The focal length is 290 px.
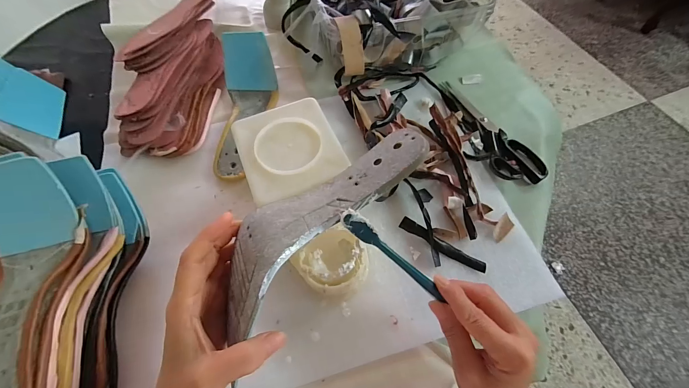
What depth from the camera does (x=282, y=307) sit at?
32.4cm

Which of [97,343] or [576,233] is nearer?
[97,343]

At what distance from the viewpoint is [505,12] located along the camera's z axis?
68.21 inches

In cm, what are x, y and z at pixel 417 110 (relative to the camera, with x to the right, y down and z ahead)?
(11.4, -13.0, 45.9)

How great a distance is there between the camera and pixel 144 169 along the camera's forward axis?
404mm

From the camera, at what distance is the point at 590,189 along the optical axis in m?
1.164

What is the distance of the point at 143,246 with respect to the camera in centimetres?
33.9

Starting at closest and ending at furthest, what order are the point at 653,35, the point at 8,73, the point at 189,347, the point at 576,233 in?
the point at 189,347
the point at 8,73
the point at 576,233
the point at 653,35

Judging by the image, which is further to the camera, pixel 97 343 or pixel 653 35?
pixel 653 35

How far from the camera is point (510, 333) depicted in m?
0.225

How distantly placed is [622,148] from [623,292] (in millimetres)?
638

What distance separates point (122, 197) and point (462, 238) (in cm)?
38.7

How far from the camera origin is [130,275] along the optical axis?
326 millimetres

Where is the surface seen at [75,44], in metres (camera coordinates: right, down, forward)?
(-0.502, -0.279, 0.550)

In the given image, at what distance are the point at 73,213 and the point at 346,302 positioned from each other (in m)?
0.282

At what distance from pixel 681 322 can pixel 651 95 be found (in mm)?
1032

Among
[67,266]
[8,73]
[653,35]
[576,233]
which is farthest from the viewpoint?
[653,35]

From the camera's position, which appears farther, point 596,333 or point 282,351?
point 596,333

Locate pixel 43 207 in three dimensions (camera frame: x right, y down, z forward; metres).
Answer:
(-0.278, 0.013, 0.272)

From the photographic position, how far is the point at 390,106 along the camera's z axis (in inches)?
17.52

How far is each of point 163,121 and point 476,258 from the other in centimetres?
45.3

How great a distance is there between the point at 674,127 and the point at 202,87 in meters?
1.866

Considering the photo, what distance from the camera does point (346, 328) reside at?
32.0cm
